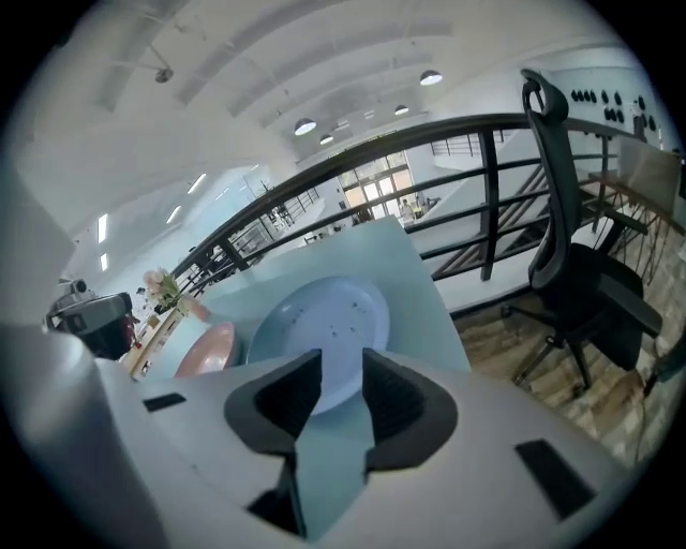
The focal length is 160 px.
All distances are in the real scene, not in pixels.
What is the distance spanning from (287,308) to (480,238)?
936 millimetres

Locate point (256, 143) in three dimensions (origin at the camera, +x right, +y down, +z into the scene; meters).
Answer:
(-2.429, -3.644, 3.579)

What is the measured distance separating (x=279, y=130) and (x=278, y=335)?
270.64 inches

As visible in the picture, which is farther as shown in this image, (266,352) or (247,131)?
(247,131)

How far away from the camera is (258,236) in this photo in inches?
142.67

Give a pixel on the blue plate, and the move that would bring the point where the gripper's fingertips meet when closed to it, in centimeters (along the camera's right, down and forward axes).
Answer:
(322, 321), offset (-2.9, 3.9, 17.9)

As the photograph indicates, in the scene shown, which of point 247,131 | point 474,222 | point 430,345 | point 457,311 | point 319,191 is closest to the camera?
point 430,345

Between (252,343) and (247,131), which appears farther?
(247,131)

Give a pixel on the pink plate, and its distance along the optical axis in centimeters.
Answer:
(207,353), 33.1 centimeters

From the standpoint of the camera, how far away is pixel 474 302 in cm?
86.0

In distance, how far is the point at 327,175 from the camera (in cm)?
58.0

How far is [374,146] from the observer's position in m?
0.500

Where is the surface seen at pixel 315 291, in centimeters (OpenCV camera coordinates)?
(-5.5, 4.3, 33.4)

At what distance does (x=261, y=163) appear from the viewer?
3.769 metres

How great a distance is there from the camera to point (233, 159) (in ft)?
9.147

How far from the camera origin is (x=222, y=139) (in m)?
2.442

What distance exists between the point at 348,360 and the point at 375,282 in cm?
15.7

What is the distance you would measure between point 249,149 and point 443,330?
518.5 centimetres

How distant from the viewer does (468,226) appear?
2.123 metres
